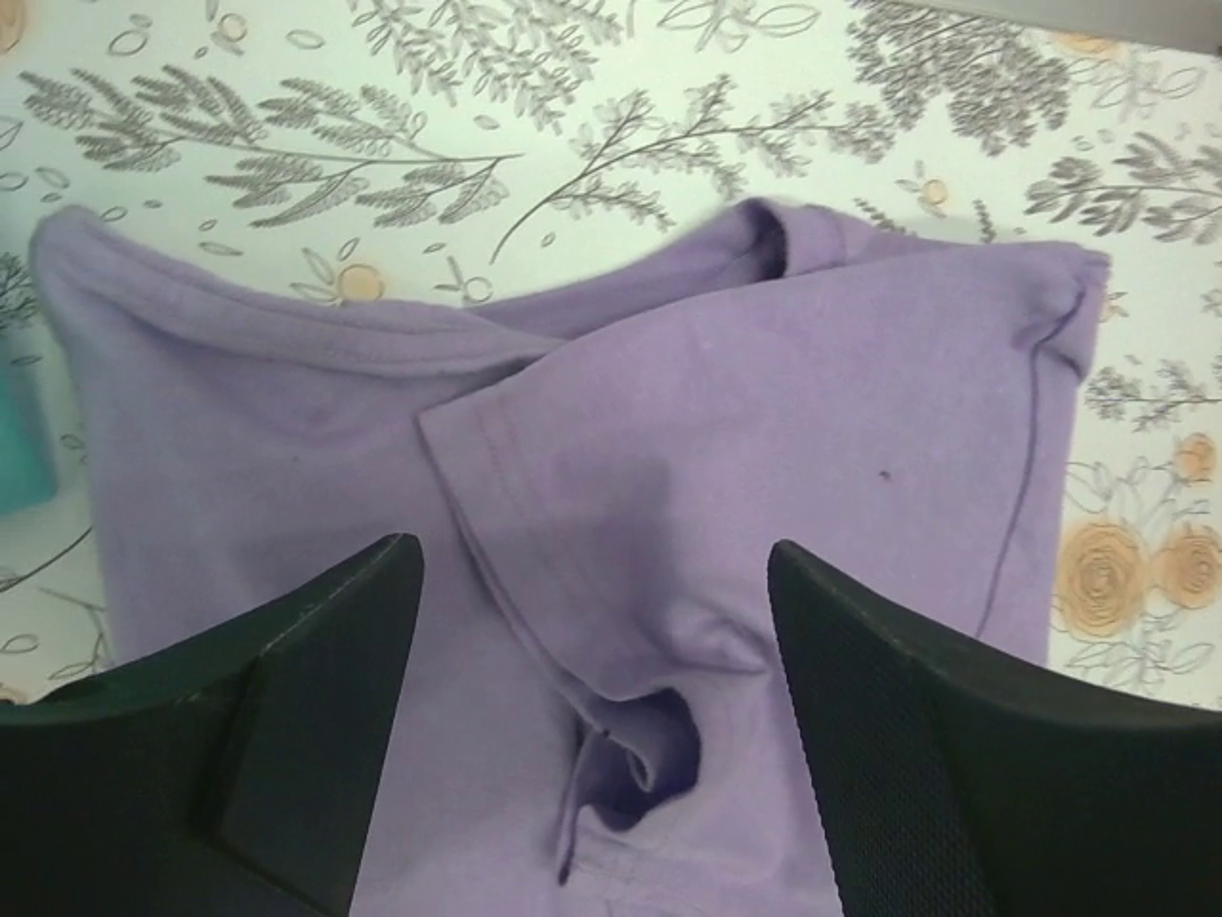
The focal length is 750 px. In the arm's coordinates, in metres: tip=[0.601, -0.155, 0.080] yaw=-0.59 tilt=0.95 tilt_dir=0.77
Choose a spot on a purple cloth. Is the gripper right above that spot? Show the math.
Purple cloth: at (821, 381)
Spot straight below the gripper: (543, 542)
Offset right in the picture ≈ 0.080 m
Offset up in the picture ≈ 0.045 m
Picture right, in the arm's axes = (cos(yaw), sin(yaw)) = (cos(-0.59), sin(-0.59)) = (0.831, -0.556)
Picture up, in the arm's axes = (-sin(yaw), cos(yaw)) = (0.556, 0.831)
Move = offset right × picture right + offset up × picture up = 0.080 × (0.831, -0.556) + 0.045 × (0.556, 0.831) = (0.091, -0.007) m
Target = tip + move = (0.601, -0.155) + (0.091, -0.007) = (0.692, -0.162) m
Length of the move = √(0.091² + (-0.007)²) = 0.091 m
Lined up (within 0.02 m)? 0.091 ≥ 0.02, so no
